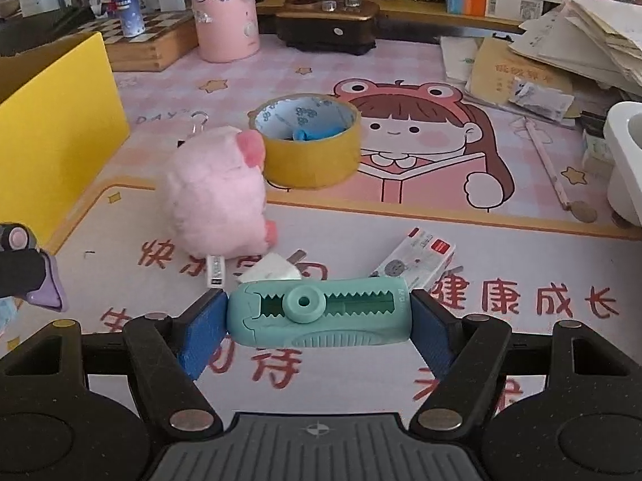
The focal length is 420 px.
grip width for the soft pink plush toy: 61 mm
the glossy yellow tape roll observed depth: 313 mm
the soft pink plush toy depth estimate: 234 mm
distance from the glossy yellow tape roll located at (294, 164) to the yellow cardboard box located at (8, 141): 217 mm
